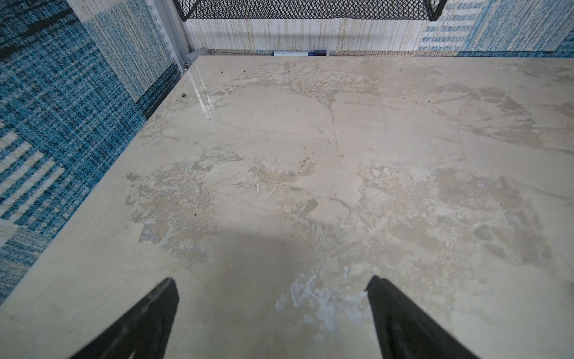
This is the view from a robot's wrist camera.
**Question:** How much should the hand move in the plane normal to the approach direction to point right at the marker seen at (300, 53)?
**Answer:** 3.7 centimetres right / 10.8 centimetres up

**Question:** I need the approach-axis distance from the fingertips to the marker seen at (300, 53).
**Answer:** approx. 35.9 centimetres

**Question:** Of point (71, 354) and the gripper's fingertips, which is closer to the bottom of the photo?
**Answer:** point (71, 354)

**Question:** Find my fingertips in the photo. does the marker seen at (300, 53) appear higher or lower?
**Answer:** higher

